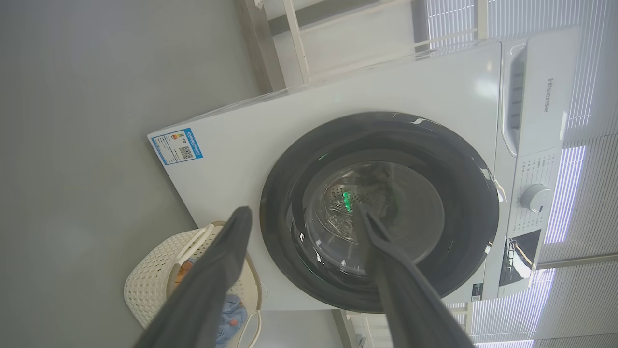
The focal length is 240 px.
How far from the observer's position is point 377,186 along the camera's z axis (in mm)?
522

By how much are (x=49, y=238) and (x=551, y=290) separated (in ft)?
8.718

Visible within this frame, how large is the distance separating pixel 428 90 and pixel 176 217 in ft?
2.019

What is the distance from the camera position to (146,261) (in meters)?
0.463

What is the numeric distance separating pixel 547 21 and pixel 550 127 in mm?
1127

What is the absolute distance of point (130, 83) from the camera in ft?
1.702

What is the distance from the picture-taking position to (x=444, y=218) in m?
0.493

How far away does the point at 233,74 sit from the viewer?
0.966 metres

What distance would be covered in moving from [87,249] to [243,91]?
0.813 metres

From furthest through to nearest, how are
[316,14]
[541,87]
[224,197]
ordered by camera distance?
[316,14] > [224,197] > [541,87]

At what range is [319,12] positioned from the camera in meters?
1.128

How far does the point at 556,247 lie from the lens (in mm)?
1500

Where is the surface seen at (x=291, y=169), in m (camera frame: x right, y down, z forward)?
(-0.036, -0.036, 0.467)

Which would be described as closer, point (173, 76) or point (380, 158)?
point (380, 158)

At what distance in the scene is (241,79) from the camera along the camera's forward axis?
1.015m

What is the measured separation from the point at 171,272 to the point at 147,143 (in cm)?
32.1

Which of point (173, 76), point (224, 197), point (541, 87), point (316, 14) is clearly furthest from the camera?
point (316, 14)

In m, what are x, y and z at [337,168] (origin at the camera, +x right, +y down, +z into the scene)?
(0.058, -0.040, 0.485)

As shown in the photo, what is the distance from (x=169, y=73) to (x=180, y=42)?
137 mm

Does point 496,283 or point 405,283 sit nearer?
point 405,283

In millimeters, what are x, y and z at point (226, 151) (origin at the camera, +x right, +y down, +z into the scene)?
(-177, -79, 503)

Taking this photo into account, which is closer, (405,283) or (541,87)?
(405,283)

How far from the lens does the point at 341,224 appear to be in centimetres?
59.8
